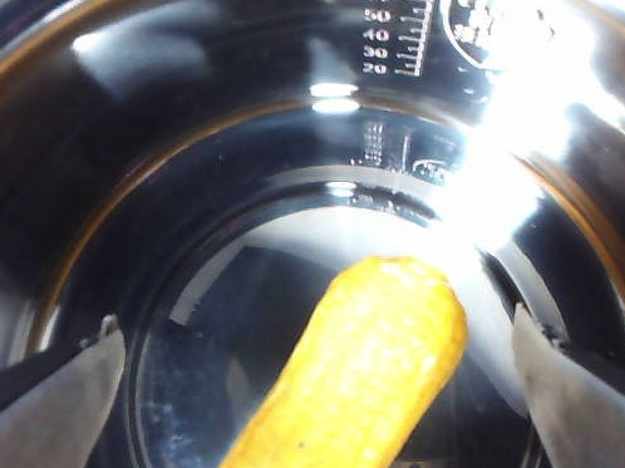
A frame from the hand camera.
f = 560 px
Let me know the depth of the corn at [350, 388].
~5.7 in
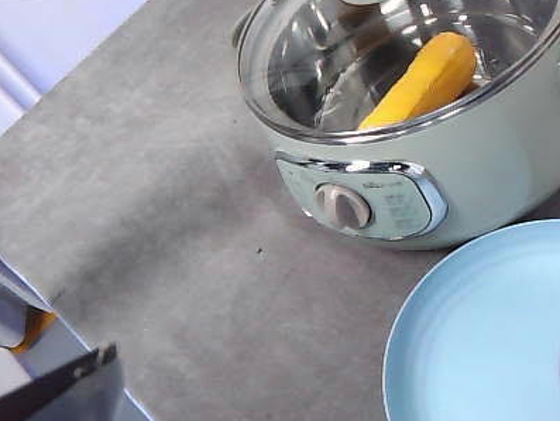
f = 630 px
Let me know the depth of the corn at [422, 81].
~17.9 in
